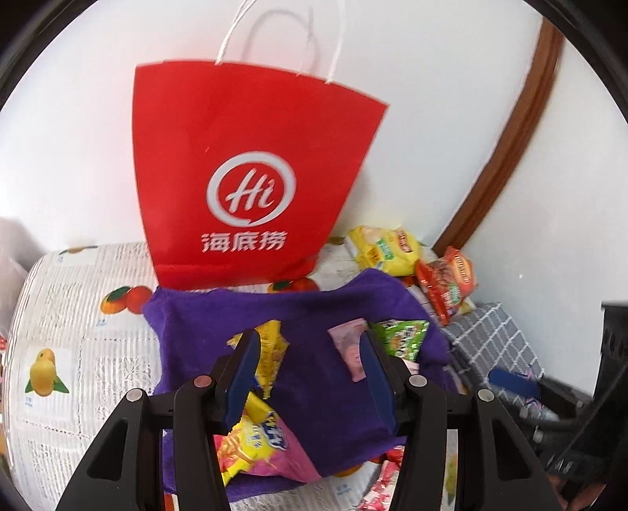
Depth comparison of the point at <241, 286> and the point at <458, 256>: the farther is the point at <458, 256>.
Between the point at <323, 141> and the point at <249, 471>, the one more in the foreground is the point at <249, 471>.
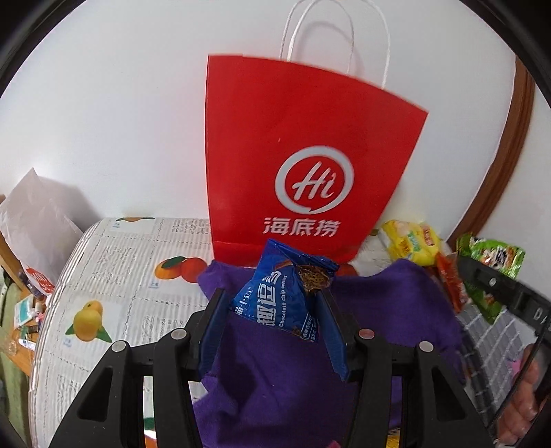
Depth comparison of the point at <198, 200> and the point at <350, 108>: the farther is the point at <198, 200>.
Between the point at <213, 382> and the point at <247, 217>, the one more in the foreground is the point at <213, 382>.
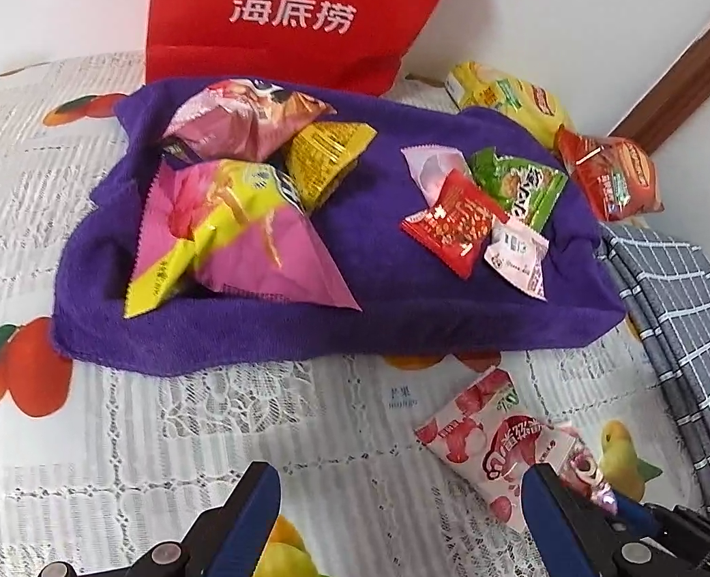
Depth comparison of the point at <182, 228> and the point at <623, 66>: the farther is the point at <623, 66>.
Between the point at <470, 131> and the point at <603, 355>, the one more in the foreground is the point at <603, 355>.
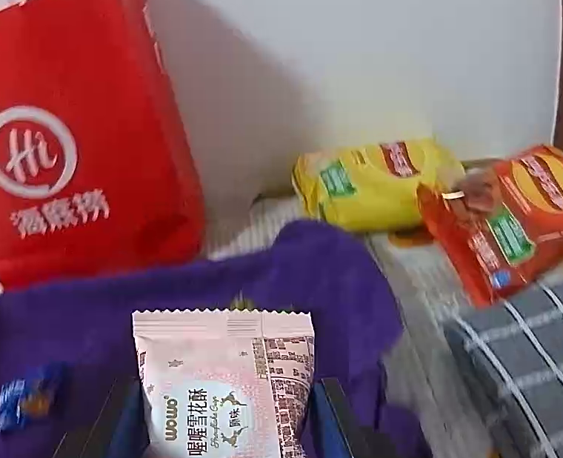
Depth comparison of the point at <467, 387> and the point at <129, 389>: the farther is the point at <467, 387>.
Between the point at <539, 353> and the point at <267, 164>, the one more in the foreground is the point at <539, 353>.
